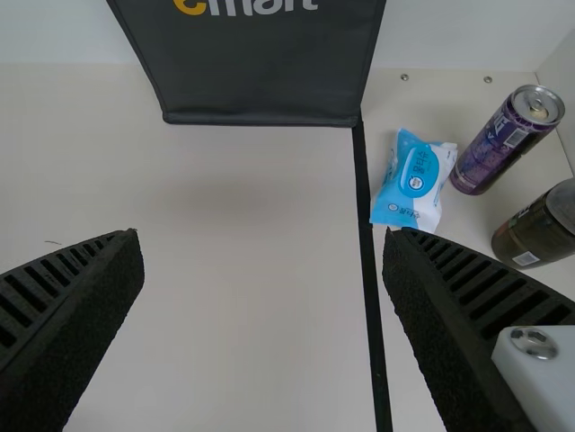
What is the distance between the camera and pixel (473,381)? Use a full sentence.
The camera is separated from pixel (473,381) by 6 cm.
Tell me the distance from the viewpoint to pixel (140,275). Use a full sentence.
Pixel (140,275) lies at roughly 11 cm from the camera.
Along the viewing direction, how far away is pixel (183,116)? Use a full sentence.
The distance from the camera to pixel (183,116) is 53 cm.
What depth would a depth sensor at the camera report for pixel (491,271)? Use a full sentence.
The distance from the camera to pixel (491,271) is 8 cm.
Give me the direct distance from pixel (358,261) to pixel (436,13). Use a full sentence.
A straight line from pixel (358,261) to pixel (436,13) would be 38 cm long.
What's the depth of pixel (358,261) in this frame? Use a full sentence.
Along the camera's viewing axis, pixel (358,261) is 45 cm out.
